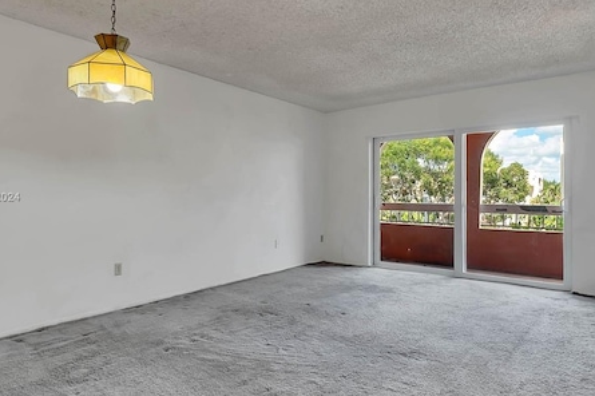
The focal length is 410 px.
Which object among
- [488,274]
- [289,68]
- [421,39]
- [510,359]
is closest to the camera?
[510,359]

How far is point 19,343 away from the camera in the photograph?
298 cm

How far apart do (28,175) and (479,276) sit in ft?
17.1

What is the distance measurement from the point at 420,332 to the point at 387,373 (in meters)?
0.91

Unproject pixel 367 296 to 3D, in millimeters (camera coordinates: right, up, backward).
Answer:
(758, -1084, -4562)

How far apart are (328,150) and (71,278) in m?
4.44

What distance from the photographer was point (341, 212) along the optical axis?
264 inches

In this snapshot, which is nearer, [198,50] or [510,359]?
[510,359]

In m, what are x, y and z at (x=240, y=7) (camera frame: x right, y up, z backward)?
(-0.43, 1.42, -3.03)

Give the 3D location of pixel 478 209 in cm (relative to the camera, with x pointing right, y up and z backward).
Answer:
(243, -15, -568)

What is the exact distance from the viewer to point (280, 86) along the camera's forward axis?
5260mm

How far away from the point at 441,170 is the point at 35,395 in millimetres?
5316

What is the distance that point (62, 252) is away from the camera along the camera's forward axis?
3.48m

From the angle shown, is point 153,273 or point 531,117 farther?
point 531,117

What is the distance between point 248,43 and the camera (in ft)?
12.4

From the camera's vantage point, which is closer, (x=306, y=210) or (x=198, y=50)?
(x=198, y=50)

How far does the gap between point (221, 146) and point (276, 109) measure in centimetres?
128

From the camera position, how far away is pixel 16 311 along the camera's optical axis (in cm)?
318

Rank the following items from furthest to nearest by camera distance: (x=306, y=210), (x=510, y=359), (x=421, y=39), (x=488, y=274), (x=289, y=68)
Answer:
(x=306, y=210)
(x=488, y=274)
(x=289, y=68)
(x=421, y=39)
(x=510, y=359)

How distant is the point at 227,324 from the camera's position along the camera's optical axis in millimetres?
3516

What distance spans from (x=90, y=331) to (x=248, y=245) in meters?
2.43

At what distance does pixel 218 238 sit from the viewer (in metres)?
4.99

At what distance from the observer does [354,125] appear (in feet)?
21.5
